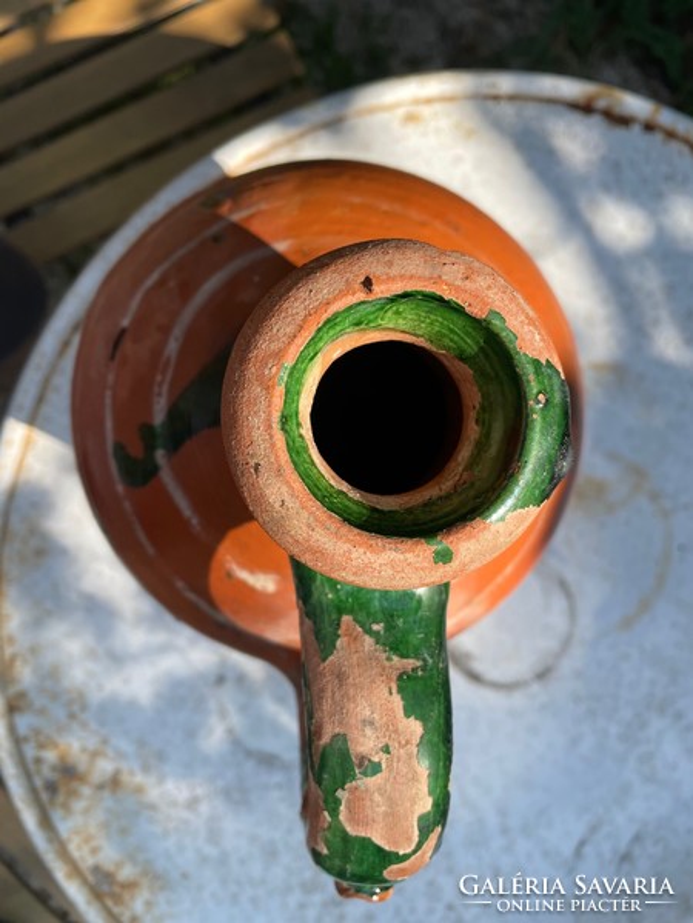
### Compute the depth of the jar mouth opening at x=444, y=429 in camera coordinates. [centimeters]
Roughly 54.6 cm

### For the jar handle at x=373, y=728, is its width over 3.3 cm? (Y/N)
Y

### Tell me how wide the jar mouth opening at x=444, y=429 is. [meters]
Roughly 0.082 m

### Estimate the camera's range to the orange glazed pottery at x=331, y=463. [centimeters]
Roughly 55.0 cm

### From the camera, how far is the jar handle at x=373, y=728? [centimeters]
Roughly 54.1 cm

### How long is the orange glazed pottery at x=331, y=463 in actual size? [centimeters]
Roughly 27.0 cm

